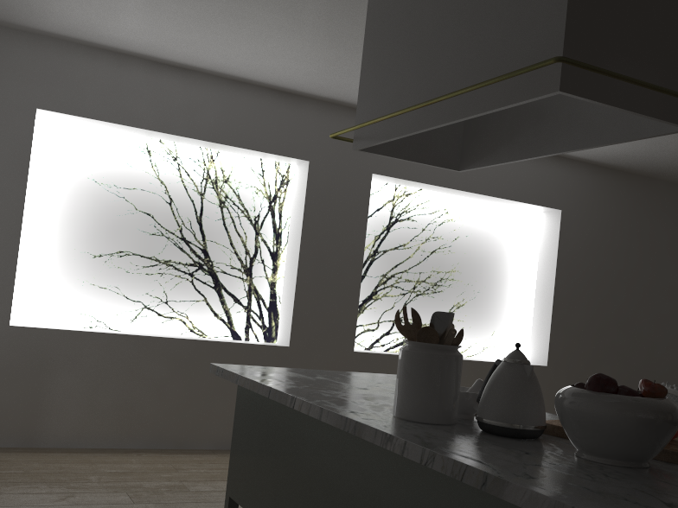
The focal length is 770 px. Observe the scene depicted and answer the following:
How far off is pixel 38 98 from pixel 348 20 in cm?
194

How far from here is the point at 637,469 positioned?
1.65m

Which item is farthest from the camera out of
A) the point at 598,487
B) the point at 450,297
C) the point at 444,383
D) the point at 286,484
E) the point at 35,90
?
the point at 450,297

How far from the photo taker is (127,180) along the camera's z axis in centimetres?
506

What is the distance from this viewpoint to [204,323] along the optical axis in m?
5.28

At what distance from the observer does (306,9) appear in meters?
3.63

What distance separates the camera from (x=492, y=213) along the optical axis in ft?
21.0

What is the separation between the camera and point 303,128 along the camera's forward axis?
5.19 meters

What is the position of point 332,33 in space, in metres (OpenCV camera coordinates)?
(-0.03, -1.12, 3.92)

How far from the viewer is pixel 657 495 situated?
1.40m

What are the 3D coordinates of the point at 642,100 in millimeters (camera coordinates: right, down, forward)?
(651, -329, 1657)

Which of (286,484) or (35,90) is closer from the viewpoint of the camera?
(286,484)

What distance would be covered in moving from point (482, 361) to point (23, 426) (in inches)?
128

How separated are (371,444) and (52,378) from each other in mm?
3007

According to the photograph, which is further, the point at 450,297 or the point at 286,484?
the point at 450,297

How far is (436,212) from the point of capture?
614cm

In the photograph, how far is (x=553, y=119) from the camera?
214cm

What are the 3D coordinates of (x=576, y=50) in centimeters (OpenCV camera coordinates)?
(48, -41, 157)

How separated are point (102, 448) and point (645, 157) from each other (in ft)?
14.6

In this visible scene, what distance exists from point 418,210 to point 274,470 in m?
3.76

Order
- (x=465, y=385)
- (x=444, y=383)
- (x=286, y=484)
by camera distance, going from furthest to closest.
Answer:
1. (x=465, y=385)
2. (x=286, y=484)
3. (x=444, y=383)

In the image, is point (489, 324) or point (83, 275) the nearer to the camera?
point (83, 275)

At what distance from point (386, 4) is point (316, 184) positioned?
2.97 meters
